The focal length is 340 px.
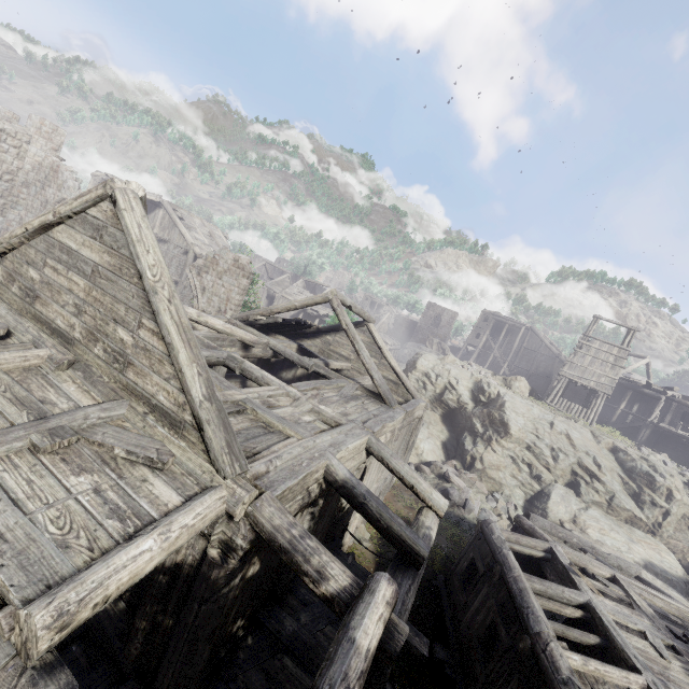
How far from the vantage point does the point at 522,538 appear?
11492 mm

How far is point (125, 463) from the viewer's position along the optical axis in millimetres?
4562

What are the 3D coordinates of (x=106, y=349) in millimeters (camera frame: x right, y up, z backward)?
(-4029, -82, -5820)

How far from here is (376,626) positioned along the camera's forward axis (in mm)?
3527

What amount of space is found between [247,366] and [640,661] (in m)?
11.5

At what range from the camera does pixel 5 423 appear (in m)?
4.41

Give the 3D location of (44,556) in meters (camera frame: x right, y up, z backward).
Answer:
(-2.82, -1.99, -3.24)

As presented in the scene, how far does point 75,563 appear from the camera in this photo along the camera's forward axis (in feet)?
10.9

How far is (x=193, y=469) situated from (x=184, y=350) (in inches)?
67.6

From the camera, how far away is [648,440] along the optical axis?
30.3 meters

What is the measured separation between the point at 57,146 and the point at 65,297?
21.0 metres

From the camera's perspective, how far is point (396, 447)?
14289 mm

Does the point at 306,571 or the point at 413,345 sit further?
the point at 413,345

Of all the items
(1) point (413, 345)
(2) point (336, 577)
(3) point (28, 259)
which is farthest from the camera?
(1) point (413, 345)

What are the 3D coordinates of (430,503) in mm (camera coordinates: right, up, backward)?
(1995, -3702, -8031)

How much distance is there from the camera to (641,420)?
31.3 metres

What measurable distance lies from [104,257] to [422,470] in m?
18.8

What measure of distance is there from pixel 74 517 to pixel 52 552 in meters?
0.45

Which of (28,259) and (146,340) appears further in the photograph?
(28,259)

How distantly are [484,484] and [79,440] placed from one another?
21.5 metres

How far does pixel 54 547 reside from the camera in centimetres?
333

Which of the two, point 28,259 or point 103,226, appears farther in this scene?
point 28,259

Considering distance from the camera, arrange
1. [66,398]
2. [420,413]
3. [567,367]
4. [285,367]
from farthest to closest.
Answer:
[567,367]
[285,367]
[420,413]
[66,398]
